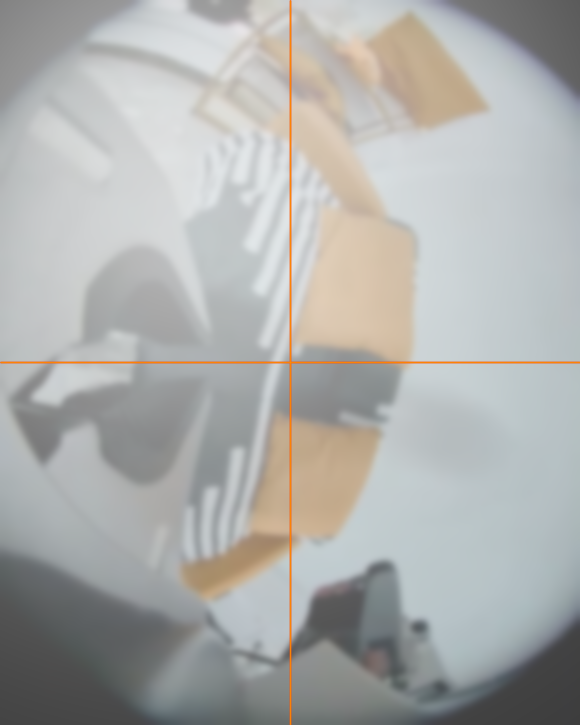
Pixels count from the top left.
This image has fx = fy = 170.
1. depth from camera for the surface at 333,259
46.3 cm.
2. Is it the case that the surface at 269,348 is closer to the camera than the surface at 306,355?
Yes.
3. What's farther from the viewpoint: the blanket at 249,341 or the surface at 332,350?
The surface at 332,350.
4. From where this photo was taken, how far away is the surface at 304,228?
44.1 cm.
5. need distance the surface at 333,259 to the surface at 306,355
31.8 cm.
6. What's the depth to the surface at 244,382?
43.2 cm.
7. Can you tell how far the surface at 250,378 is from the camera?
44.5 cm.
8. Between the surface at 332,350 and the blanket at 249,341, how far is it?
35.3 cm.
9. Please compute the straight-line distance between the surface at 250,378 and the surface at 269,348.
9.7 cm.
